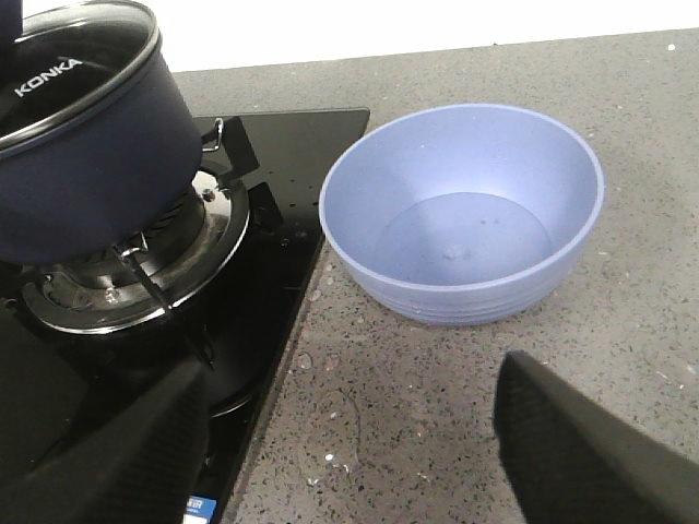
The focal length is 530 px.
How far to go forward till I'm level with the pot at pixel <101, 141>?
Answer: Approx. 187 millimeters.
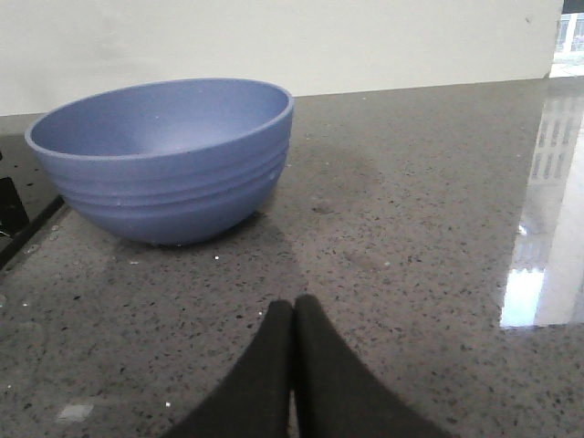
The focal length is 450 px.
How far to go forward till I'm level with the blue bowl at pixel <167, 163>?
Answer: Approx. 97 millimeters.
